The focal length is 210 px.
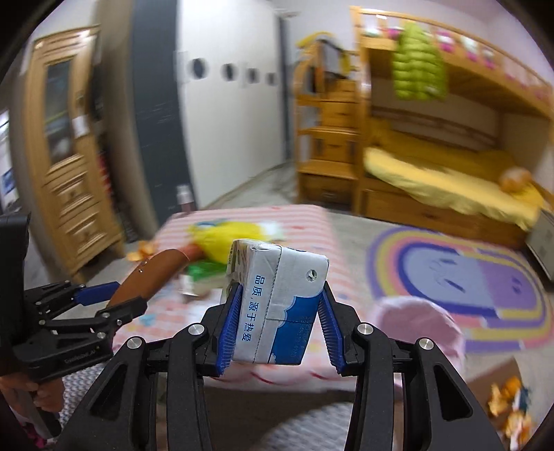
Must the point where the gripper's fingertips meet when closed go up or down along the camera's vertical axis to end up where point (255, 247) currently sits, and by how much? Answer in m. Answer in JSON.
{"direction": "up", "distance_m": 0.031}

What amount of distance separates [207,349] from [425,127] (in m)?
2.893

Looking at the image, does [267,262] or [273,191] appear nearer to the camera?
[267,262]

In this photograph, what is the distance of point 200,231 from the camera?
11.95 inches

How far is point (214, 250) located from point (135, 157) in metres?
1.073

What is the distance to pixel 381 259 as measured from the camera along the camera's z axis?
1.020 m

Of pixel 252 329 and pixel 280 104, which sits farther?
pixel 280 104

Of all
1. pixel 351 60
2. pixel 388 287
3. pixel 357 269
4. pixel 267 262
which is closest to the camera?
pixel 267 262

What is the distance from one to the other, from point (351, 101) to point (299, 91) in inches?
28.21

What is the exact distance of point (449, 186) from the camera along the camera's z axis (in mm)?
1036

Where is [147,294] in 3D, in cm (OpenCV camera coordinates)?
(-12.4, 5.5, 16.7)

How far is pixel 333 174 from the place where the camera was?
141.0 cm

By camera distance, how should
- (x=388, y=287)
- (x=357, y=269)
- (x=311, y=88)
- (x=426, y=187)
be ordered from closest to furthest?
(x=388, y=287), (x=357, y=269), (x=426, y=187), (x=311, y=88)

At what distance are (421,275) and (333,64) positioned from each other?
2.076 meters

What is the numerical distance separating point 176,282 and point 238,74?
1867 mm

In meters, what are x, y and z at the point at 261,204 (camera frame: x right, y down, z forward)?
(-0.145, -0.247, 1.682)

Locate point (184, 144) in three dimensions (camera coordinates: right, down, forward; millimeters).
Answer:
(-631, -604, 1216)

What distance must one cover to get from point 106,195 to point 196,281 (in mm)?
1138

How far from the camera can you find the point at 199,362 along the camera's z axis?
6.2 cm

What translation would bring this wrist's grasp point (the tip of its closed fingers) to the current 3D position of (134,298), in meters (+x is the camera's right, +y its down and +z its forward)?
(-0.131, 0.020, 0.024)

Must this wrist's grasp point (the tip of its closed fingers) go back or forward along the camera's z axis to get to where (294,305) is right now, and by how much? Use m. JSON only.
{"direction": "back", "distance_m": 0.028}

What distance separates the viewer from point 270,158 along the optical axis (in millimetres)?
2331

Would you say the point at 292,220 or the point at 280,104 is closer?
the point at 292,220

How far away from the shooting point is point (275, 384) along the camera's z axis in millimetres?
213

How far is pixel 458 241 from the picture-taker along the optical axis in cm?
107.8

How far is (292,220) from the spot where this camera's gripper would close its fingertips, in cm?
41.2

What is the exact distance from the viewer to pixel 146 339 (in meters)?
0.247
